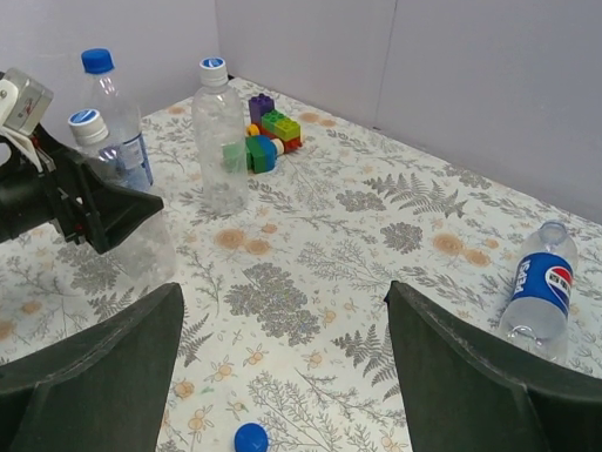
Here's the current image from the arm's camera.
1. Rotating the picture 90 degrees counterclockwise, which would sit farther right, the Pepsi bottle at pixel (535, 317) or the cap at pixel (250, 439)?
The cap.
2. In a sideways sweep starting at the far left edge of the camera view, does the gripper line up with the Pepsi bottle at pixel (535, 317) before or after its current spot?
After.
3. Leave the leftmost of the two items and take the other. Which one gets taken, the cap at pixel (250, 439) or the Pepsi bottle at pixel (535, 317)?
The Pepsi bottle.
4. Numbering the items starting from the image's left edge, which gets number 1, the cap at pixel (250, 439) or the deep blue wrap label at pixel (545, 275)?
The cap.
